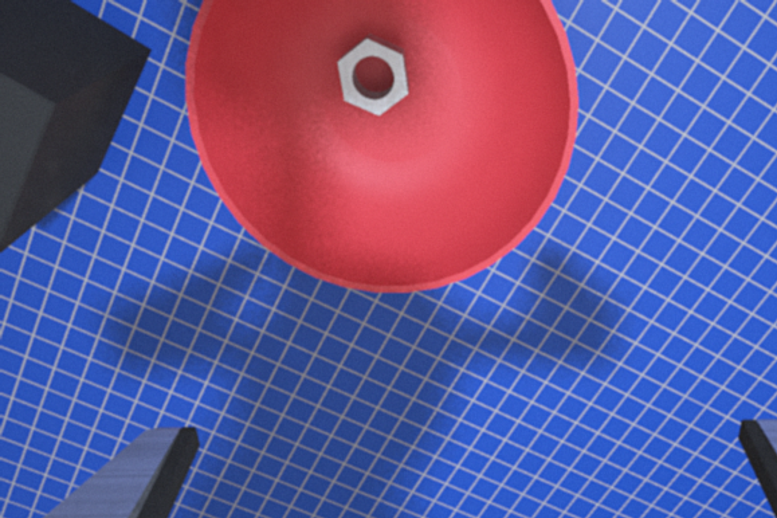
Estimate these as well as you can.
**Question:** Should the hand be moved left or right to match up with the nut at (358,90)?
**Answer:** left

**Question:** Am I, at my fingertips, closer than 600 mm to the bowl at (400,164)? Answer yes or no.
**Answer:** yes

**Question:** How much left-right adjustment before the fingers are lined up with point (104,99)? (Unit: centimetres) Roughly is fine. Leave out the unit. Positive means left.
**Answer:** +13

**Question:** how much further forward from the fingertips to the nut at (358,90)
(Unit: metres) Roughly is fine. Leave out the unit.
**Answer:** 0.23

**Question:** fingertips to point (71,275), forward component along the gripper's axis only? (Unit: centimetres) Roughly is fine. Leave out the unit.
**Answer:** 24

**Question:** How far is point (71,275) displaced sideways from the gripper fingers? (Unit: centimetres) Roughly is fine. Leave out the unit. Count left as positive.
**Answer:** +19

